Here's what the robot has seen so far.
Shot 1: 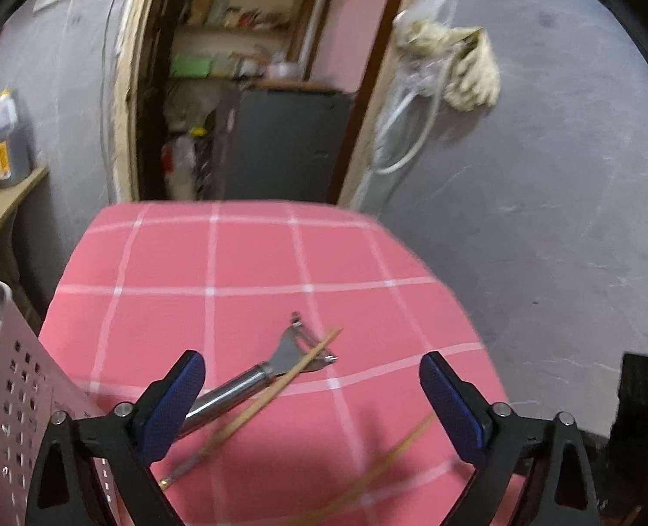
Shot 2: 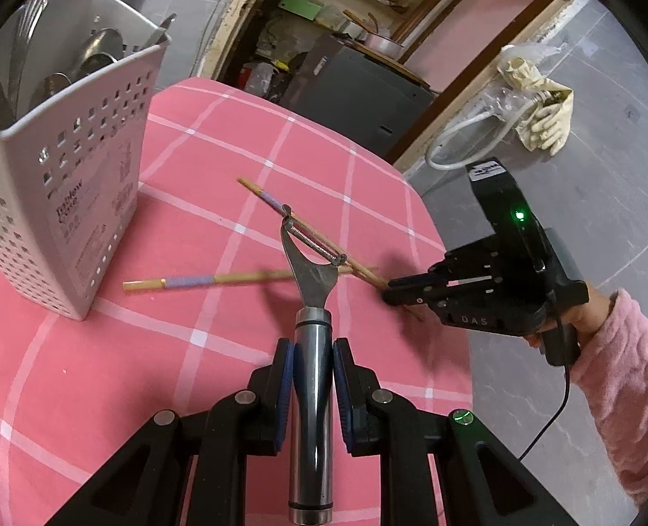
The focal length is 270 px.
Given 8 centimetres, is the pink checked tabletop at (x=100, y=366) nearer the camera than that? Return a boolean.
False

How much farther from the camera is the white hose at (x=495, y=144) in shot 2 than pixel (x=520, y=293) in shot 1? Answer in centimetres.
11.8 centimetres

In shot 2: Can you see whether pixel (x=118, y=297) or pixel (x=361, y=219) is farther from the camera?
Pixel (x=361, y=219)

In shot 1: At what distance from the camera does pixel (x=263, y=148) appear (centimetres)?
Approximately 100.6 centimetres

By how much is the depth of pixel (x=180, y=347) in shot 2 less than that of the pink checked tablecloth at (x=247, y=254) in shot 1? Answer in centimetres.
15.9 centimetres

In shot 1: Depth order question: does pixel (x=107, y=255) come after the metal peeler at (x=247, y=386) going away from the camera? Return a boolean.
True

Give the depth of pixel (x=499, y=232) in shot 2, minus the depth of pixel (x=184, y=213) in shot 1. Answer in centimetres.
-15.7 centimetres

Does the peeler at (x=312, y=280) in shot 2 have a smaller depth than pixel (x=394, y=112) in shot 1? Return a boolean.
True

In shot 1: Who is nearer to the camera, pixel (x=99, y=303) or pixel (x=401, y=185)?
Pixel (x=99, y=303)

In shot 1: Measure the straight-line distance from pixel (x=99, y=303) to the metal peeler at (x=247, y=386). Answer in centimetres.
Approximately 17.8 centimetres

